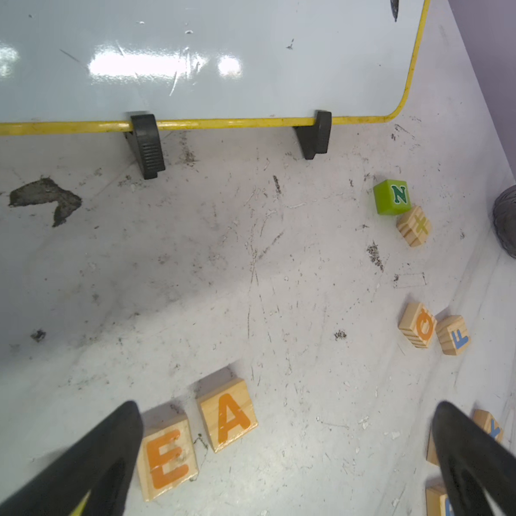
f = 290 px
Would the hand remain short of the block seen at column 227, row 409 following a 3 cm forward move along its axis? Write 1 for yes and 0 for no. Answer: 1
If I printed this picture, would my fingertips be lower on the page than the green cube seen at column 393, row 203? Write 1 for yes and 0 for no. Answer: 1
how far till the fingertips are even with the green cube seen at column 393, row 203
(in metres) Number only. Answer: 0.214
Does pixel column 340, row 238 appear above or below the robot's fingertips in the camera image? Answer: above
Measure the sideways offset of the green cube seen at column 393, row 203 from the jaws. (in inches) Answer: 4.0 right
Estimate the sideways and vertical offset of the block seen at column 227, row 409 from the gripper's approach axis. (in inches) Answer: 1.6 left, then 2.9 down
